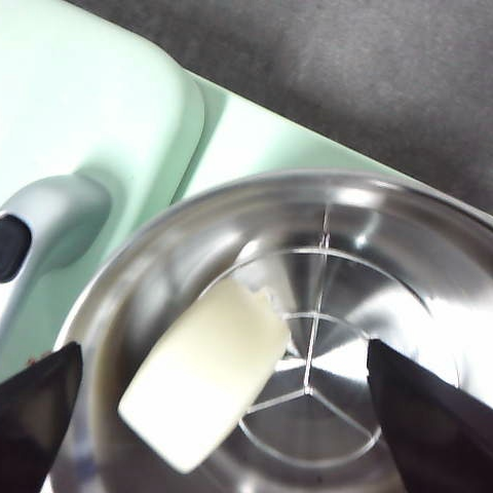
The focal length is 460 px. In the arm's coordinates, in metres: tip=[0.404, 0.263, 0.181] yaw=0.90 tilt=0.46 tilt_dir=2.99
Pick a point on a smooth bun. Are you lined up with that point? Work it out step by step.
Smooth bun: at (204, 376)
Where the gripper would land: (240, 344)
Offset right in the image ≈ -0.009 m
Offset up in the image ≈ -0.010 m
Image right, in the arm's axes = (cos(yaw), sin(yaw)) = (cos(0.90), sin(0.90)) = (0.622, 0.783)
Image up, in the arm's axes = (-sin(yaw), cos(yaw)) = (-0.783, 0.622)
Move = offset right · image right + offset up · image up = -0.009 · (0.622, 0.783) + (-0.010) · (-0.783, 0.622) = (0.002, -0.013) m
Target = tip + move = (0.404, 0.263) + (0.002, -0.013) = (0.406, 0.250) m
Length of the move = √(0.002² + (-0.013)²) = 0.013 m
Lined up (within 0.02 m)? 0.013 < 0.02, so yes
